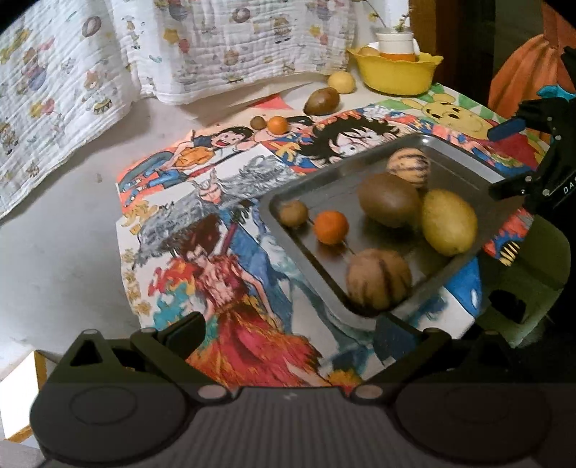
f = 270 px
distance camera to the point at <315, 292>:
0.231 m
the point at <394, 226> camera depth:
0.244 m
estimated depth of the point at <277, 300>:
0.233 m
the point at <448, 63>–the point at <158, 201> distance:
0.772 m
